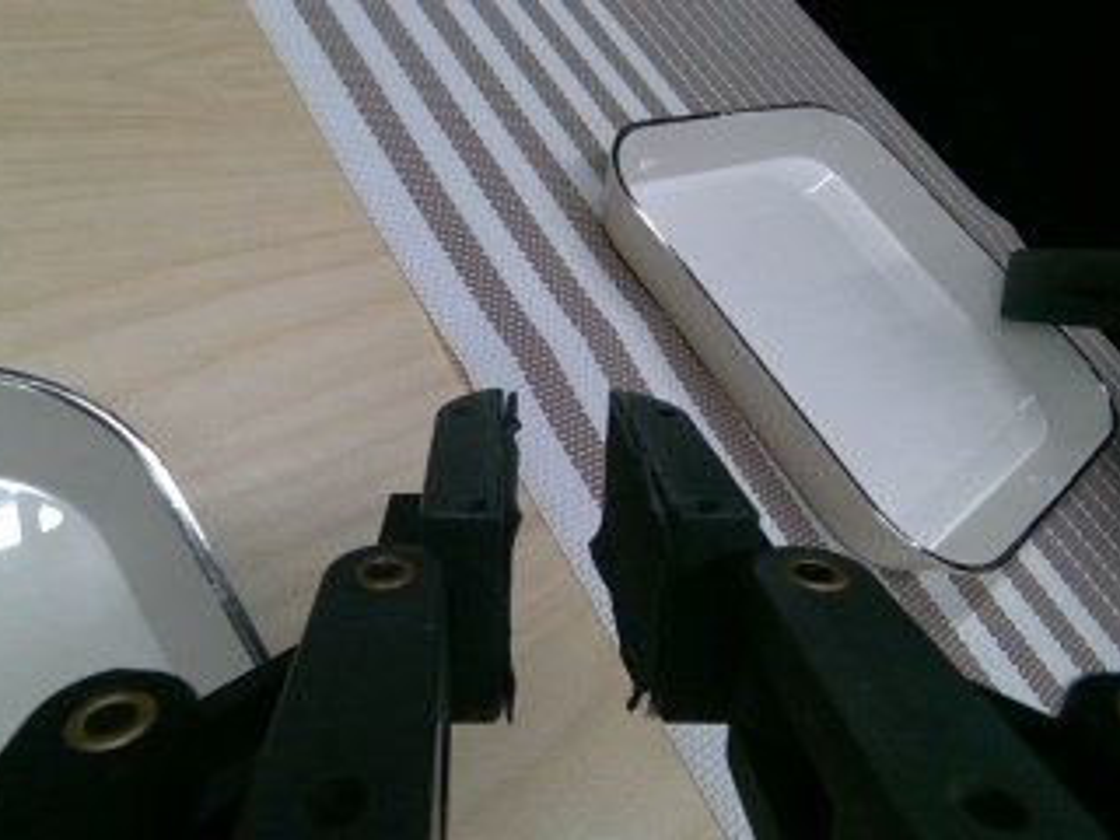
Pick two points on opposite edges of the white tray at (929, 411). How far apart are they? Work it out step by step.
Real span ≈ 16.6 cm
Opposite edges: (654, 122), (1031, 521)
Span in pixels = √((1031 - 654)² + (521 - 122)²) = 549 px
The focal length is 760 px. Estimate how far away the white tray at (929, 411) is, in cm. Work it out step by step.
Depth = focal length · real span / span in pixels = 760 · 16.6 / 549 = 23.0 cm
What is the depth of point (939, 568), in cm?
18.7
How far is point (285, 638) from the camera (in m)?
0.130
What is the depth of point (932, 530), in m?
0.207
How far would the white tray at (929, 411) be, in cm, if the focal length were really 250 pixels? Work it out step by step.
Depth = focal length · real span / span in pixels = 250 · 16.6 / 549 = 7.6 cm
